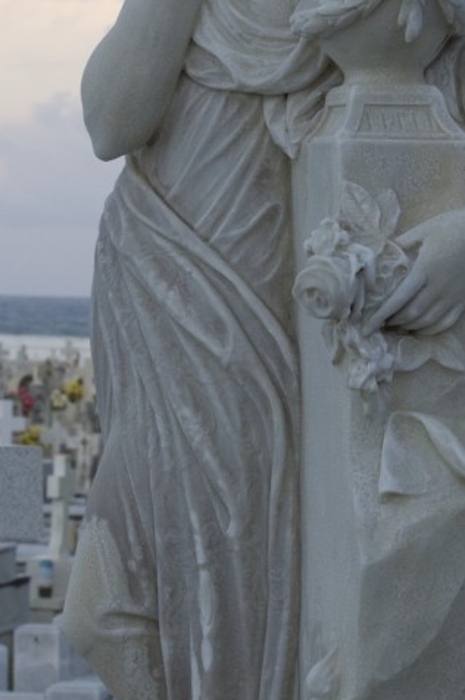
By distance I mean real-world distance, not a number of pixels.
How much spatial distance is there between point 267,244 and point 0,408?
1399cm

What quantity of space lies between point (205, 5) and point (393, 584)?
0.99m

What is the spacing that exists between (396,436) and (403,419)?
3cm

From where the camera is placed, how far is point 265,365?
163 inches

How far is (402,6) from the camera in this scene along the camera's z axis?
3.93 metres

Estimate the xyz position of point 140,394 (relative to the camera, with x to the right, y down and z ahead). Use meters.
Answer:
(-0.15, 0.07, 4.23)

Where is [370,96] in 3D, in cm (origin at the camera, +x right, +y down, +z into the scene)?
(21, -40, 400)

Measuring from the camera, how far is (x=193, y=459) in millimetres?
4170

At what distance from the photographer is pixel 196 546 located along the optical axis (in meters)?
4.17

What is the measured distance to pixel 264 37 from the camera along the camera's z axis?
4.13 m

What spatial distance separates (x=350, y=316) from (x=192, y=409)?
419 millimetres

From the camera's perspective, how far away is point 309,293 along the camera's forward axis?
385 cm

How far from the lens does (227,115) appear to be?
4162mm

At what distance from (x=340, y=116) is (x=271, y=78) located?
0.50ft

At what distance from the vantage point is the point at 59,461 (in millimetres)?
16793

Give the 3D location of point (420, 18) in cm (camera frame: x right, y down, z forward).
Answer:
(29, -51, 394)

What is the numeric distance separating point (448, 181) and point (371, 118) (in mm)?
155

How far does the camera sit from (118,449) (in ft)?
13.9
